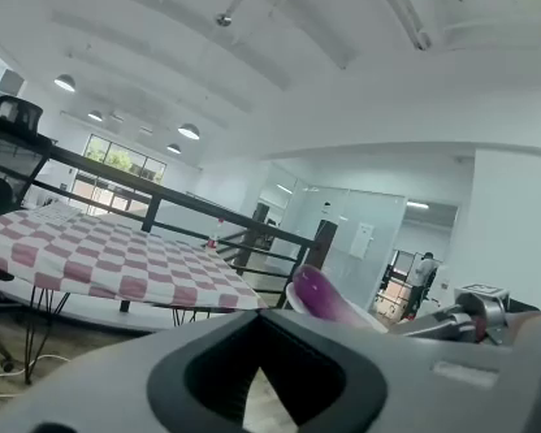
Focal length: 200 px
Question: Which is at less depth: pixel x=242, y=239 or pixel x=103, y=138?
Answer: Pixel x=242, y=239

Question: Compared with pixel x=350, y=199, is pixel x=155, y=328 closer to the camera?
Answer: Yes

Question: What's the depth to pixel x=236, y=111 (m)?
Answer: 4.83 m

